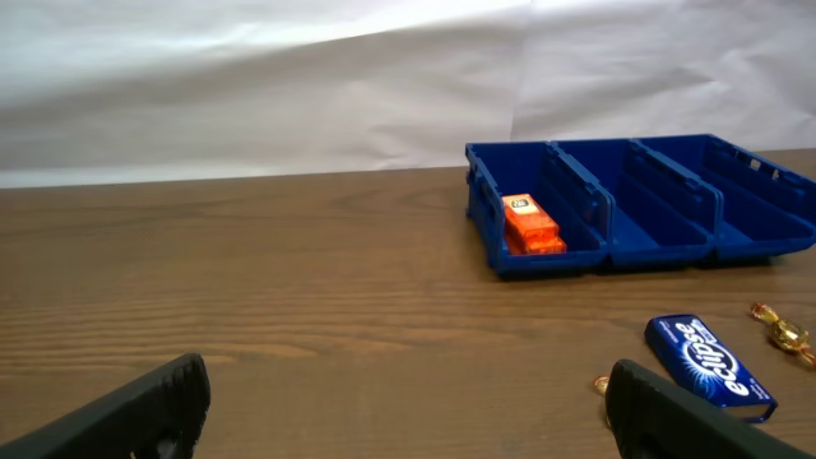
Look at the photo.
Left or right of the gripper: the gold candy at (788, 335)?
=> right
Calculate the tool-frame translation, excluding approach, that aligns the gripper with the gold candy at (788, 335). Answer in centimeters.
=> right 28.1 centimeters, then down 13.4 centimeters
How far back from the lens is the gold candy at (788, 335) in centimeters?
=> 30.9 centimeters
